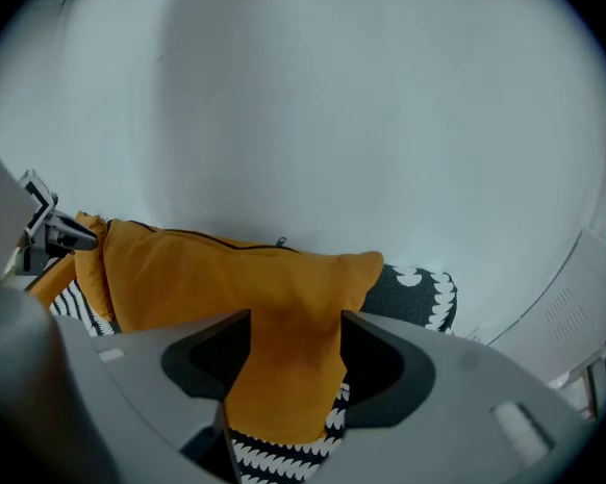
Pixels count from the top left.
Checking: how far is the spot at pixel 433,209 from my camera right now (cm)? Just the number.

17.3

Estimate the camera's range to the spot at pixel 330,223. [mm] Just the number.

219

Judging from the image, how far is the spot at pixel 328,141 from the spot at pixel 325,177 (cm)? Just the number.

4.4

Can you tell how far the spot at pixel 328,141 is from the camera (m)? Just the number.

0.162

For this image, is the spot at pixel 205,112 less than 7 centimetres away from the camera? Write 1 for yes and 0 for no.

0

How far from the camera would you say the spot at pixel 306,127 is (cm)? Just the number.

15.8

